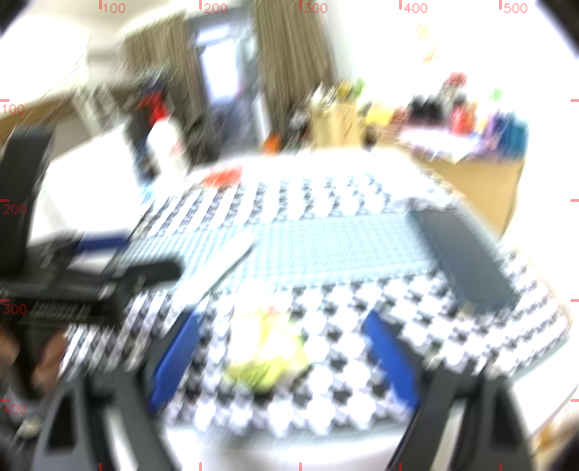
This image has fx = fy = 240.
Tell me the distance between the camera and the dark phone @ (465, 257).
0.177 m
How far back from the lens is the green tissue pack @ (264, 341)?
0.120 m
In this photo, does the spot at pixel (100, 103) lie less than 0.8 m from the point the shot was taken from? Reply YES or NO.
NO
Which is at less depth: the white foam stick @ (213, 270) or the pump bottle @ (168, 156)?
the white foam stick
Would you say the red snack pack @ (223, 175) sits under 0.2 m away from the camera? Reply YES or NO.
NO
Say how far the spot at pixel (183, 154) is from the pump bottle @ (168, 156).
0.044 m
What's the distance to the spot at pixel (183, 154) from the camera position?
0.390 m
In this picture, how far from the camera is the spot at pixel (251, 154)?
3.334 m
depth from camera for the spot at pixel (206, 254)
0.246 m
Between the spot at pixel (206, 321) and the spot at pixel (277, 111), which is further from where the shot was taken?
the spot at pixel (277, 111)
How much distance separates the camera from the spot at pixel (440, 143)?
0.559 m
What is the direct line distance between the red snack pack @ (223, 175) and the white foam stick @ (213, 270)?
0.226 m
